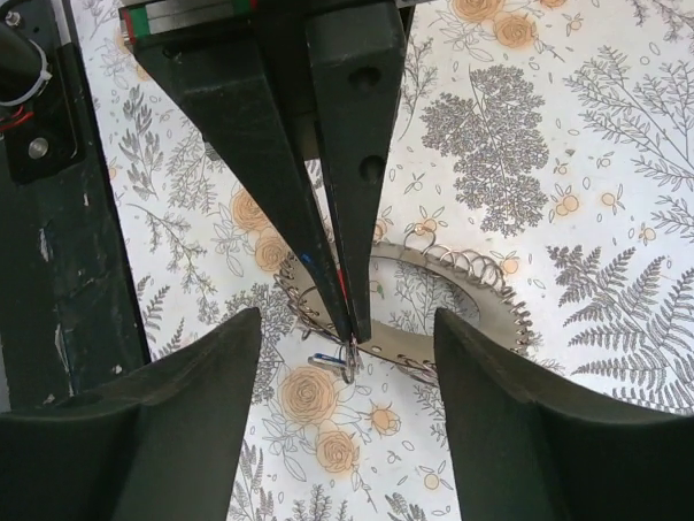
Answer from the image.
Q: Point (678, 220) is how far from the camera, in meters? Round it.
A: 0.29 meters.
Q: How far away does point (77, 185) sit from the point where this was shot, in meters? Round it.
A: 0.39 meters.
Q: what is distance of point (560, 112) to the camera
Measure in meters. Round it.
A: 0.32 meters.
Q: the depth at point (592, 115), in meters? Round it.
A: 0.32 meters.
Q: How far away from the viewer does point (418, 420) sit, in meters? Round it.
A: 0.30 meters.
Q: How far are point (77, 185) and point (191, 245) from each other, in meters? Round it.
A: 0.13 meters.
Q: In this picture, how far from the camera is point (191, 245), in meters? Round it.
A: 0.36 meters.
